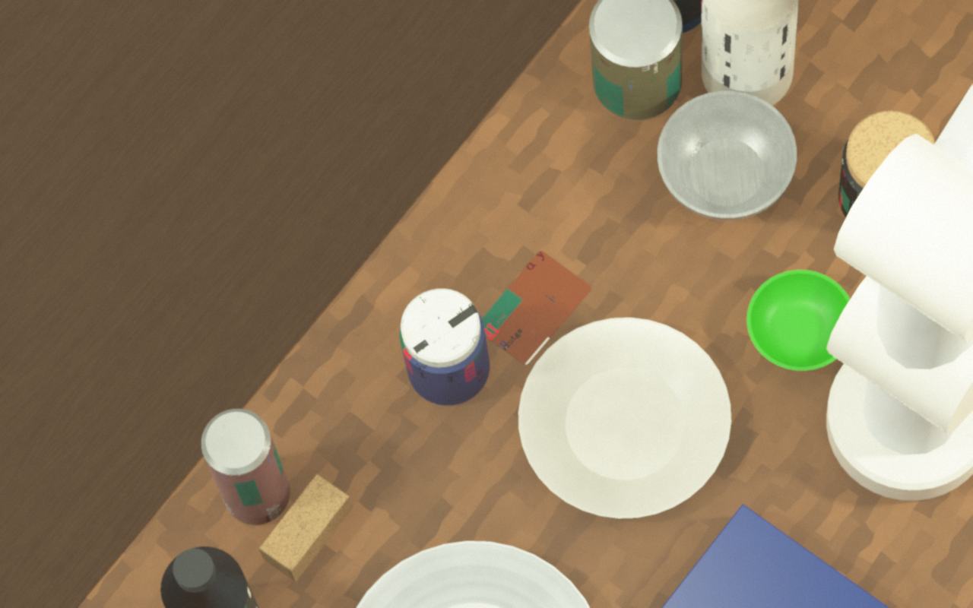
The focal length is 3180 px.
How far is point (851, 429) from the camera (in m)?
2.483
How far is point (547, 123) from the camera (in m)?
2.633
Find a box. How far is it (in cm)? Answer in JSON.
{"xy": [305, 527], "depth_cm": 248.5}
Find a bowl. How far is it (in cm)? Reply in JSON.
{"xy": [796, 318], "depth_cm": 255.3}
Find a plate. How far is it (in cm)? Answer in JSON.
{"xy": [624, 417], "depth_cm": 253.1}
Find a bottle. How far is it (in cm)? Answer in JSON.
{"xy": [205, 581], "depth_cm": 233.5}
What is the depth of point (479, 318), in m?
2.486
